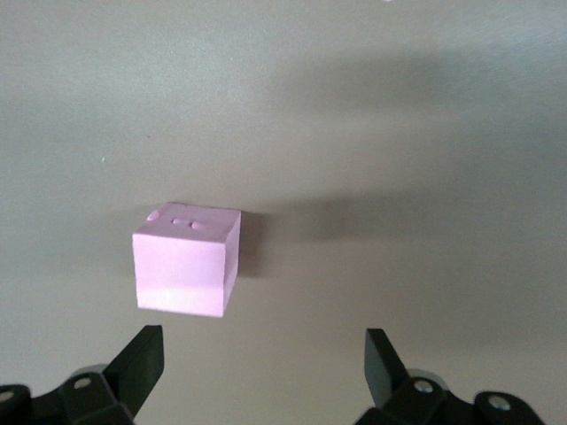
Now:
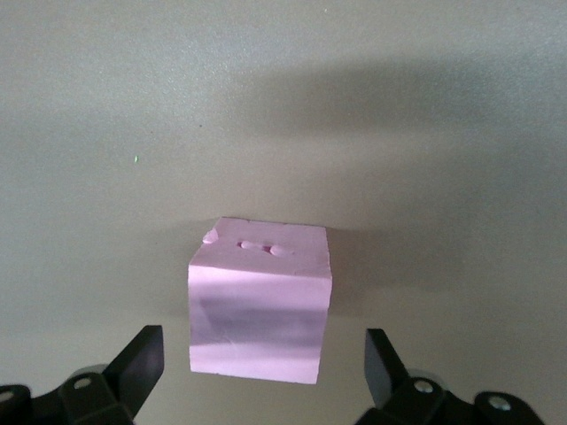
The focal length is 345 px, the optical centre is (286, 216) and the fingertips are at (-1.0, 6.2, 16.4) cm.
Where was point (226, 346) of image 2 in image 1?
[161, 290]
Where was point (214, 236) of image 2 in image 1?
[156, 216]
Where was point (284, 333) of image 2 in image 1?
[198, 279]
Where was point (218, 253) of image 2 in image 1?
[155, 226]
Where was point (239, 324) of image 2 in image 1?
[168, 274]
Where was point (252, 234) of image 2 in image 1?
[183, 214]
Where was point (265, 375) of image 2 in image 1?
[187, 310]
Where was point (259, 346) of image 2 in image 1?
[182, 289]
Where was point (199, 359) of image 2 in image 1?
[143, 299]
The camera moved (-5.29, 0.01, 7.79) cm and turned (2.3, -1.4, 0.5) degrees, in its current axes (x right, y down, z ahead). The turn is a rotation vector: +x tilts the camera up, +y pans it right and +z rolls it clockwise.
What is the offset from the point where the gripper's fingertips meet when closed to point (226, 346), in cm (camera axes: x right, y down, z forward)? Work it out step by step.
In image 1: (161, 290)
Lens distortion: small
Corrected for the turn = (161, 290) rotated by (-2.3, 1.4, -0.5) degrees = (170, 305)
Parallax in x = 170 − 226 = -56 px
Pixels from centre = 170 − 286 = -116 px
Depth = (focal length × move right − pixels from centre × move ahead) / parallax = (345 × (-5.29) − (-116) × 7.79) / (-56) = (-1825.05 − (-903.64)) / (-56) = -921.41 / (-56) = 16.5 cm
Right of the camera = (x − centre x) × depth / focal length = (226 − 286) × 16.5 / 345 = -2.9 cm
Down from the camera = (y − centre y) × depth / focal length = (346 − 216) × 16.5 / 345 = 6.2 cm
Offset = (right, down, depth) − fingertips = (-2.9, 6.2, 16.5) − (-1.0, 6.2, 16.4) = (-1.9, 0.0, 0.1) cm
Between the fingers? yes
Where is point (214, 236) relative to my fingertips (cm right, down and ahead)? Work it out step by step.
In image 1: (156, 216)
Lens distortion: small
Corrected for the turn = (156, 216) rotated by (-2.3, 1.4, -0.5) degrees = (165, 231)
Parallax in x = 165 − 214 = -49 px
Pixels from centre = 165 − 286 = -121 px
Depth = (focal length × move right − pixels from centre × move ahead) / parallax = (345 × (-5.29) − (-121) × 7.79) / (-49) = (-1825.05 − (-942.59)) / (-49) = -882.46 / (-49) = 18.0 cm
Right of the camera = (x − centre x) × depth / focal length = (214 − 286) × 18.0 / 345 = -3.8 cm
Down from the camera = (y − centre y) × depth / focal length = (236 − 216) × 18.0 / 345 = 1.0 cm
Offset = (right, down, depth) − fingertips = (-3.8, 1.0, 18.0) − (-1.0, 6.2, 16.4) = (-2.8, -5.2, 1.6) cm
Between the fingers? no
